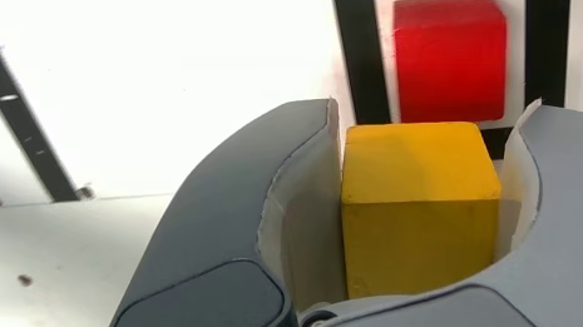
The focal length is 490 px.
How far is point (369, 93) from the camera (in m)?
0.232
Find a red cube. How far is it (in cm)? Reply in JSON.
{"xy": [448, 36], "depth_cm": 17.4}
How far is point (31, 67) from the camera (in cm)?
24.4
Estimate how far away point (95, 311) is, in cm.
34.0
